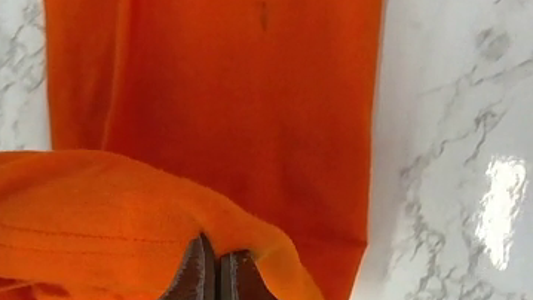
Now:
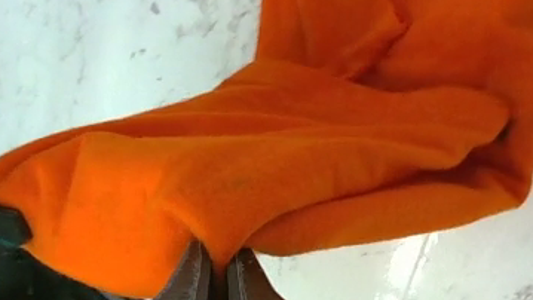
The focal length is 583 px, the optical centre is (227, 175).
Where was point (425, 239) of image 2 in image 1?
hidden
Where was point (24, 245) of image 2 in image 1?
moved
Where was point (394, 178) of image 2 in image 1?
hidden
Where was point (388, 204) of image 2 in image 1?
hidden
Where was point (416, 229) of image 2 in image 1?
out of view
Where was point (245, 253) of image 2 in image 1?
on the gripper
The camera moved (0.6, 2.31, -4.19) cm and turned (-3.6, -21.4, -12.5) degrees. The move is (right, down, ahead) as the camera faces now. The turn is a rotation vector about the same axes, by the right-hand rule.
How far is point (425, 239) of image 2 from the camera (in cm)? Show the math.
In image 1: hidden, so can't triangulate
Depth ≈ 30.5 cm
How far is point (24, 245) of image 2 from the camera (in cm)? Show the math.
In image 1: it moved, so can't triangulate
Depth ≈ 22.1 cm
